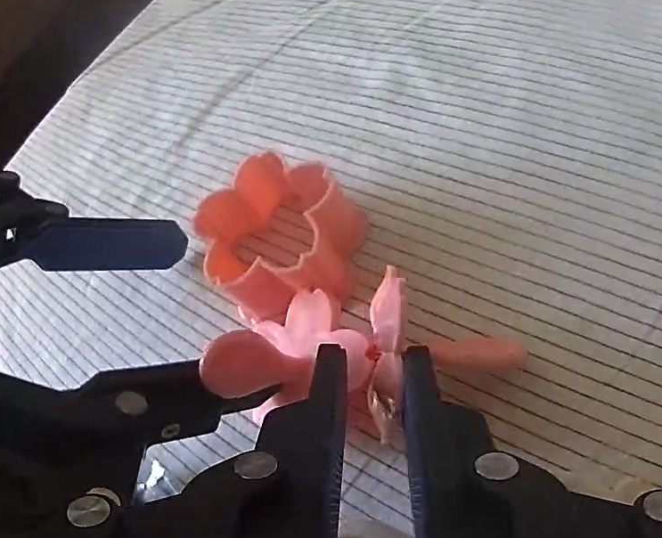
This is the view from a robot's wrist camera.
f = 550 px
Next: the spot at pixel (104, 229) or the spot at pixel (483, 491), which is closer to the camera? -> The spot at pixel (483, 491).
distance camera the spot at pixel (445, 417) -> Approximately 9.5 cm.
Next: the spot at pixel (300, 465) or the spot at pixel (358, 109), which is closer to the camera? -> The spot at pixel (300, 465).
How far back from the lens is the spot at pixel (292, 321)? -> Approximately 16.2 cm.
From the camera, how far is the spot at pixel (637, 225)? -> Approximately 14.4 cm.
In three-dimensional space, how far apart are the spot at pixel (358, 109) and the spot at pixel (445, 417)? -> Approximately 14.1 cm.
